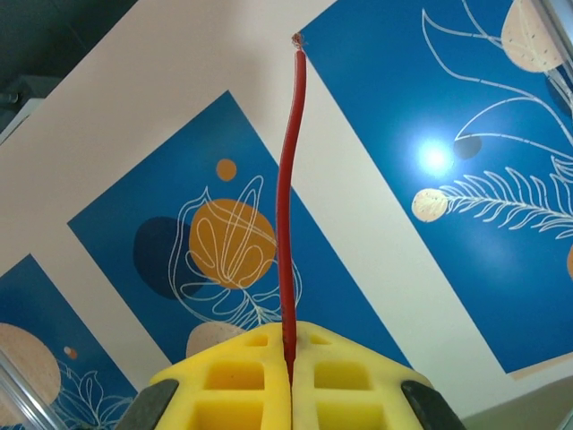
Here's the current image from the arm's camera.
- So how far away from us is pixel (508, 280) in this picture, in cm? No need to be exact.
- 52 centimetres
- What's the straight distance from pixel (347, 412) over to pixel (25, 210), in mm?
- 811 millimetres
